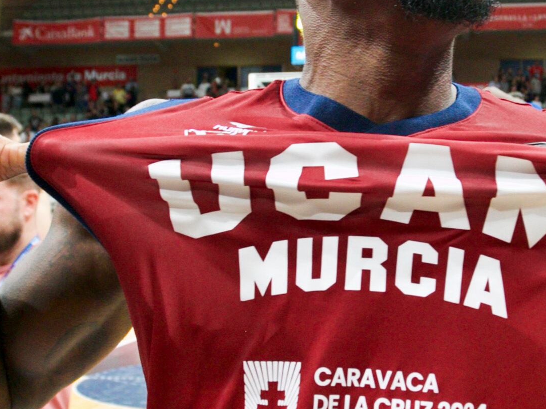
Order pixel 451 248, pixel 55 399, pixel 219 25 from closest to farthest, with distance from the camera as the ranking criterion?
pixel 451 248 → pixel 55 399 → pixel 219 25

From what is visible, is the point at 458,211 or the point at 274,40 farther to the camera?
the point at 274,40

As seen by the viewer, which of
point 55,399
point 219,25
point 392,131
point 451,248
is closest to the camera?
point 451,248

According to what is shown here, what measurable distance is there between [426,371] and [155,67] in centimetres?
2643

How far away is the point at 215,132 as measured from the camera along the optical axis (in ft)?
4.95

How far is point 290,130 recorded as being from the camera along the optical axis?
4.97 feet

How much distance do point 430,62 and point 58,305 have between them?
849 mm

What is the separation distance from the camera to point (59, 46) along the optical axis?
26782 millimetres

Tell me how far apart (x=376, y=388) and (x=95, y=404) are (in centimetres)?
747

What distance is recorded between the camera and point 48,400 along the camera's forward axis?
1.69 m

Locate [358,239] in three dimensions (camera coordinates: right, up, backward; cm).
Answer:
(14, -5, -131)

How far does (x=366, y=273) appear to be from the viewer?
4.21 ft

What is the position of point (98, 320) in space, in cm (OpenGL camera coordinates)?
(-34, -23, -175)

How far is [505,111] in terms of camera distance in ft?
5.13

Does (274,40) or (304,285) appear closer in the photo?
(304,285)

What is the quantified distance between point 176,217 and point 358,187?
12.0 inches

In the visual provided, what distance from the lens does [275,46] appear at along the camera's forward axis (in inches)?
1003

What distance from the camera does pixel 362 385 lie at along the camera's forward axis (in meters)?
1.23

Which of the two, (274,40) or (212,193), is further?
(274,40)

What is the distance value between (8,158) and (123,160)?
0.18 meters

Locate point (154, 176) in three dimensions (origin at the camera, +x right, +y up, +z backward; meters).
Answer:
(-0.19, 0.05, -1.43)

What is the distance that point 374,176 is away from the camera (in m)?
1.34

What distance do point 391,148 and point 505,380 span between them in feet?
1.34
